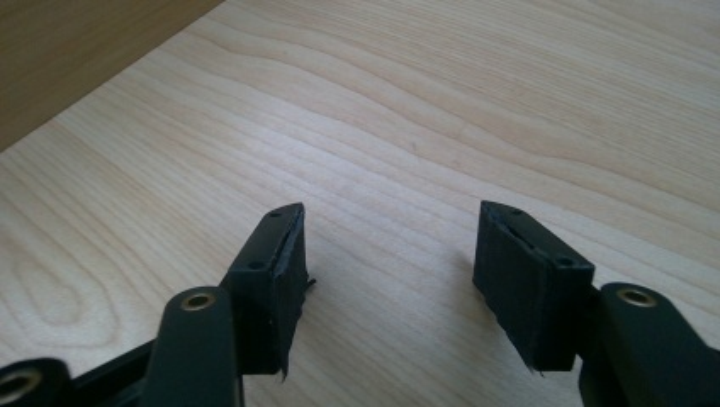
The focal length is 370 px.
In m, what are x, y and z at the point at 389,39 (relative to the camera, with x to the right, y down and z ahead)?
(0.014, -0.074, 0.167)

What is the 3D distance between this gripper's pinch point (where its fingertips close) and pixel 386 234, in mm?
5

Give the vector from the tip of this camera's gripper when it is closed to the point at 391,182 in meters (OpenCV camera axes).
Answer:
(0.002, -0.014, 0.014)

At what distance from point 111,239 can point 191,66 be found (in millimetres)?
83

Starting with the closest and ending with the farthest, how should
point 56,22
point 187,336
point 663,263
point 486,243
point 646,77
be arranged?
point 187,336
point 486,243
point 663,263
point 56,22
point 646,77

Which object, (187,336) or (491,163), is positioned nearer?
(187,336)

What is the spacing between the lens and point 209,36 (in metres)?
0.170

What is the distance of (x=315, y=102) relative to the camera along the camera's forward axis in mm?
147

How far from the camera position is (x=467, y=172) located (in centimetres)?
12.8

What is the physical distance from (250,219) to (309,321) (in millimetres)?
39

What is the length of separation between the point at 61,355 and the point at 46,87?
0.100 meters

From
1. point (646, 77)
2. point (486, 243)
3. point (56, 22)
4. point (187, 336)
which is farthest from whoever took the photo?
point (646, 77)

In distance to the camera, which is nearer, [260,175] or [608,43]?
[260,175]

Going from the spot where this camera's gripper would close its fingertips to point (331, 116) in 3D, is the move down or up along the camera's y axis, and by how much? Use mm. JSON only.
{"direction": "up", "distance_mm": 40}

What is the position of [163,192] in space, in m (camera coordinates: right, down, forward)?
(-0.066, -0.004, 0.125)

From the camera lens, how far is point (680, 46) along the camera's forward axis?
0.531 ft

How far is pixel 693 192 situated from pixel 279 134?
0.472 ft

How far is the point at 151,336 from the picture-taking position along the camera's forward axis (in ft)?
0.327

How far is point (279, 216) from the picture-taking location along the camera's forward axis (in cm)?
8.7

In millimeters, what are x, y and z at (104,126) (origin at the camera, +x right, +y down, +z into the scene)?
(-98, -30, 141)

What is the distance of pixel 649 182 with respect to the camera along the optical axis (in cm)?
12.5

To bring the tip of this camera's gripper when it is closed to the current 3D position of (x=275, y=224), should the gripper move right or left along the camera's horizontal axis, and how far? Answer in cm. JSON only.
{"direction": "left", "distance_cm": 2.7}

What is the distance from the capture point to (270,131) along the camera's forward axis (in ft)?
0.455

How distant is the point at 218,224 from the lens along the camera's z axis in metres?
0.118

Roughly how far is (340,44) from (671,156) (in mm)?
136

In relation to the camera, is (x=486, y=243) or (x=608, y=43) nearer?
(x=486, y=243)

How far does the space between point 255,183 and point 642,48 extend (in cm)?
17.6
